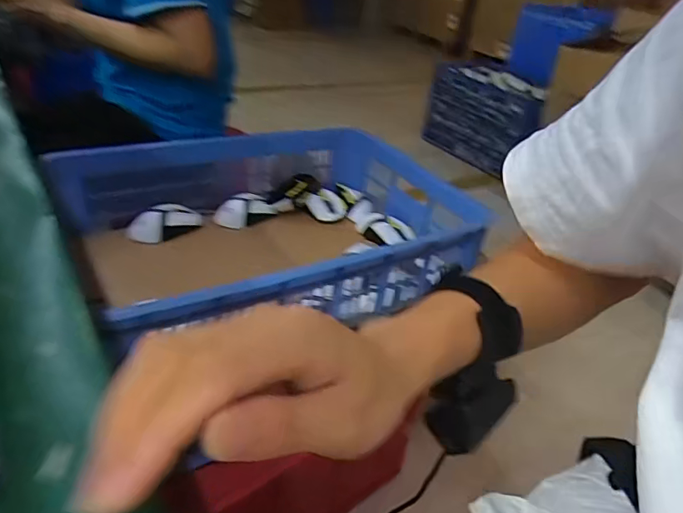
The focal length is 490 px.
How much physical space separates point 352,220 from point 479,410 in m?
0.67

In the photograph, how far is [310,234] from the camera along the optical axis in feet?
3.03

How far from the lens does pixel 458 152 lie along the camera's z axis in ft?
8.40

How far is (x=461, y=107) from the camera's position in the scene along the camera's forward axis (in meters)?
2.38

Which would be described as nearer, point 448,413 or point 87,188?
point 448,413

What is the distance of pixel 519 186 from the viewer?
12.26 inches

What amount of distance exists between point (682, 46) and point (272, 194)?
0.82 meters

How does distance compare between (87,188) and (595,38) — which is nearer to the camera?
(87,188)

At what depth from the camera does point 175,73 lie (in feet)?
2.86

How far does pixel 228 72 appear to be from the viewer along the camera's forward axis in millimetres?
1006

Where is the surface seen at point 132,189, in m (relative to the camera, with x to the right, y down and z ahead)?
(-0.355, -0.114, 0.839)

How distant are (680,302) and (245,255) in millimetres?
713

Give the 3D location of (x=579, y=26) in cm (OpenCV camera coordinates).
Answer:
(115.8, -112.1, 240.9)

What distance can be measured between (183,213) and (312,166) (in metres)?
0.27

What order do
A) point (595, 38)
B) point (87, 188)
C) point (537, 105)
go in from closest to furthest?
point (87, 188) → point (595, 38) → point (537, 105)

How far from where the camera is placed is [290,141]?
0.95 m

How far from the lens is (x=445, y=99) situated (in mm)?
2523

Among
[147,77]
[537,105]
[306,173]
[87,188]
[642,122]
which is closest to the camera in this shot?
[642,122]

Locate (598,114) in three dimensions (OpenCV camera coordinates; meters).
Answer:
(0.139, -0.077, 0.267)

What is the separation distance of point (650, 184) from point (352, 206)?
2.425 feet

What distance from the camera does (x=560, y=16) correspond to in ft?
7.86

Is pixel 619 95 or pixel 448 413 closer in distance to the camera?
pixel 619 95

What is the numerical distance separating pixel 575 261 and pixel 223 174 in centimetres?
73.1
